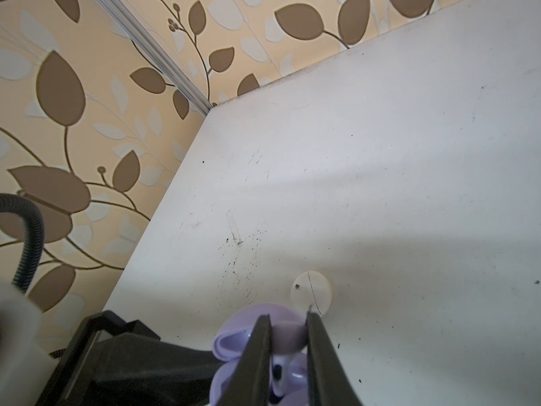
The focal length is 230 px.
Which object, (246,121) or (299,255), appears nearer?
(299,255)

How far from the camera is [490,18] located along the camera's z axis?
1.037ft

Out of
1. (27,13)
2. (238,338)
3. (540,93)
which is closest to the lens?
(238,338)

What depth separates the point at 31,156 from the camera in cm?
51.2

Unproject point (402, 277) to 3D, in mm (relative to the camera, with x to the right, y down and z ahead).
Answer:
(138, 72, 228)

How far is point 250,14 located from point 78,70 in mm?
426

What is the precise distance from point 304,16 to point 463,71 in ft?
1.173

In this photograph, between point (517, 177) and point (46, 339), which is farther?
point (46, 339)

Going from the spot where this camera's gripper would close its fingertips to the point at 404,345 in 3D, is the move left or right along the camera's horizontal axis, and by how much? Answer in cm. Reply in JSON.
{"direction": "right", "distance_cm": 11.6}

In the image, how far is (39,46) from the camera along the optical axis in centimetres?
52.1

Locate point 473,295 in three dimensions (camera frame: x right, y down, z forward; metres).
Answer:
(0.180, 0.077, 0.189)

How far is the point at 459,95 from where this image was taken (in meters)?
0.287

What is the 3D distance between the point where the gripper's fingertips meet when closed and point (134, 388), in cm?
8.5

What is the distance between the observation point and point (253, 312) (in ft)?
0.379

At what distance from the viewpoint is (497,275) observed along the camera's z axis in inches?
7.31

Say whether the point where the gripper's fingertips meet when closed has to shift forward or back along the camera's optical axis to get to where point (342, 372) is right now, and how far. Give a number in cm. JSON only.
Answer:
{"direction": "back", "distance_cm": 3.1}

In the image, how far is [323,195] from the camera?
0.336 m

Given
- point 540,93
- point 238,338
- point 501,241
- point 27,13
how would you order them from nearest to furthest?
point 238,338 → point 501,241 → point 540,93 → point 27,13

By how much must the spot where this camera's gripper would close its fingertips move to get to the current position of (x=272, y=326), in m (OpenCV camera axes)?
(-0.005, 0.000, 0.001)

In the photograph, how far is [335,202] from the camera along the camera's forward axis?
31.9 cm

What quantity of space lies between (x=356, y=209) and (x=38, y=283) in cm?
64.7

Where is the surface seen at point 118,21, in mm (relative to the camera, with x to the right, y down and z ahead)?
(-406, -460, 636)

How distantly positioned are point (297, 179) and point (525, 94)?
30.1cm

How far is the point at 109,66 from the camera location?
2.035 feet

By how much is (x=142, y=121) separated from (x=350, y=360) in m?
0.737

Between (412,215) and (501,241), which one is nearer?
(501,241)

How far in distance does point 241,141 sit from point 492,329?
516 mm
